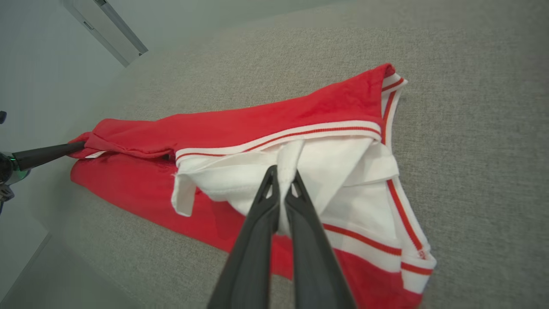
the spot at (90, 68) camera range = 71.3 centimeters
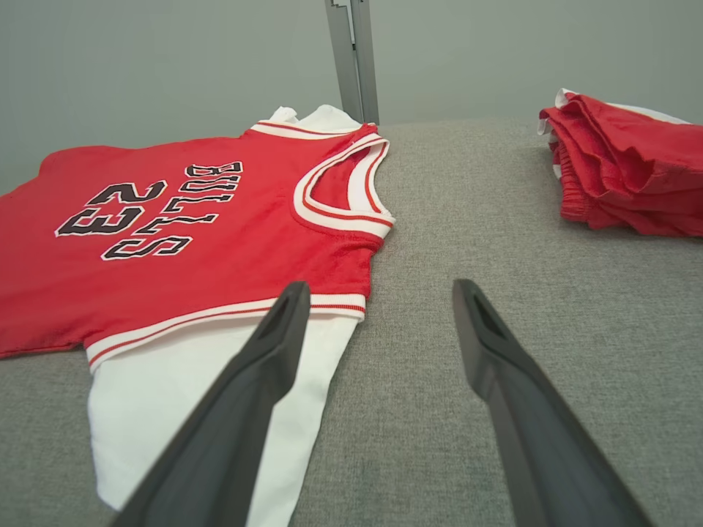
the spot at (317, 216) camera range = 26.4 centimeters
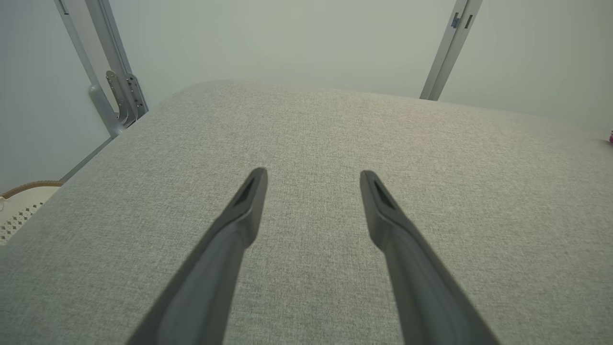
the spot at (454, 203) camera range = 24.2 centimeters
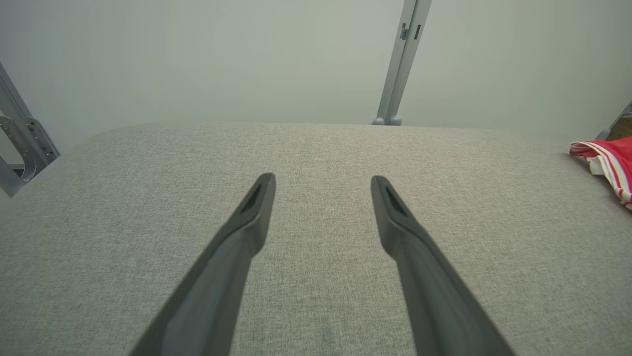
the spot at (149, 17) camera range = 47.1 centimeters
